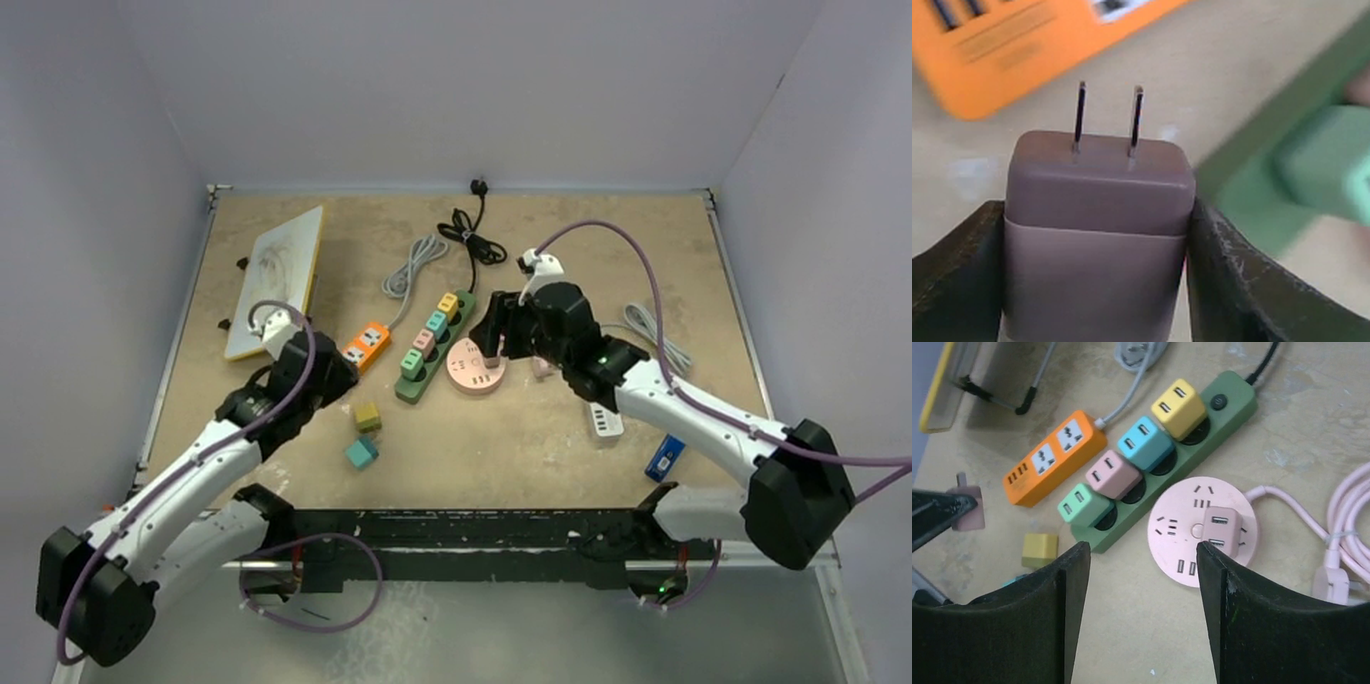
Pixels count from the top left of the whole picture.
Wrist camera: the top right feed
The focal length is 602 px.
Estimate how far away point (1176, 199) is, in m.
0.12
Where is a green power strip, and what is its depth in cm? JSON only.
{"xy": [1249, 176], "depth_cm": 24.8}
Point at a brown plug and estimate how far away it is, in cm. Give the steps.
Position in the image: (1098, 237)
Endpoints: (1005, 211), (1188, 221)
Size in pixels = sqrt((1188 - 1005)^2 + (221 - 211)^2) = 183 px
True size ≈ 3.8 cm
Depth = focal length * true size / size in pixels = 602 * 3.8 / 183 = 12.5 cm
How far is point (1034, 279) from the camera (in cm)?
12.7
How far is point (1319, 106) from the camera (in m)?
0.26
